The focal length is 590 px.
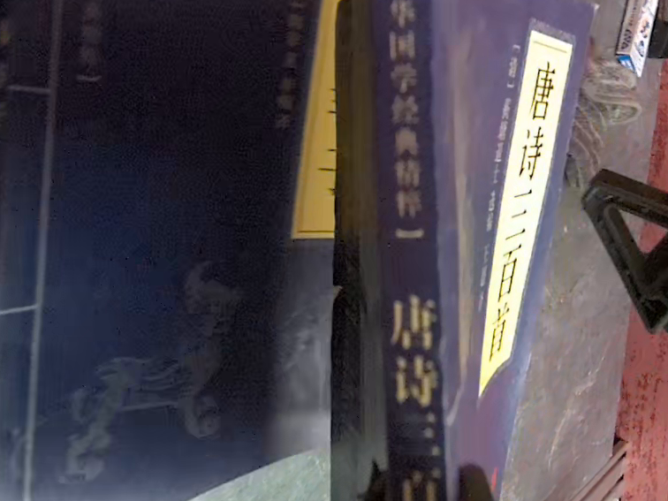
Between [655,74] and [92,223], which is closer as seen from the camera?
[92,223]

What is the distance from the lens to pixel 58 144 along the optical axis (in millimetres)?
154

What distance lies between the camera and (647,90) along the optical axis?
2.157 ft

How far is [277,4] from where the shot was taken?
0.180 metres

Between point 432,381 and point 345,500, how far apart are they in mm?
62

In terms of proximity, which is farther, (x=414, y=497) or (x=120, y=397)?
(x=120, y=397)

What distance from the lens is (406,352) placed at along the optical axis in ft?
0.279

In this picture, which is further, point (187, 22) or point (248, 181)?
point (248, 181)

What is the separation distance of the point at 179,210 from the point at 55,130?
0.123 feet

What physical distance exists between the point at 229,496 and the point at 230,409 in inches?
3.39

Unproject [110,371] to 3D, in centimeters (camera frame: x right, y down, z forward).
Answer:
(-5.7, 2.8, 17.5)

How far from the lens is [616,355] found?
71.0 centimetres

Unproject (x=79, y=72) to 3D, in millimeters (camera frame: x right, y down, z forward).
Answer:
(-61, -42, 152)

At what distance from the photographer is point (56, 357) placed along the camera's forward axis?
6.49 inches

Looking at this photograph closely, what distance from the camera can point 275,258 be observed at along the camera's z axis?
20.1 cm

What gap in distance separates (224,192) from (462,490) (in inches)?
4.65

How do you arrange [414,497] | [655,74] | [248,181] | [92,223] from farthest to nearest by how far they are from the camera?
[655,74] → [248,181] → [92,223] → [414,497]

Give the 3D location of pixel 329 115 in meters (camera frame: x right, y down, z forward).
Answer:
(-0.001, -0.044, 0.202)

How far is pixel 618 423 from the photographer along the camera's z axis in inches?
32.11

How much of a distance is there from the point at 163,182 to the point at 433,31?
11.0 cm

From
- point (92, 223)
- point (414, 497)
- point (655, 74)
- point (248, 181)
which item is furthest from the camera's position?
point (655, 74)

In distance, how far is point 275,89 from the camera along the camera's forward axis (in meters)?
0.186

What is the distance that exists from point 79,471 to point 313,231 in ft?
0.291
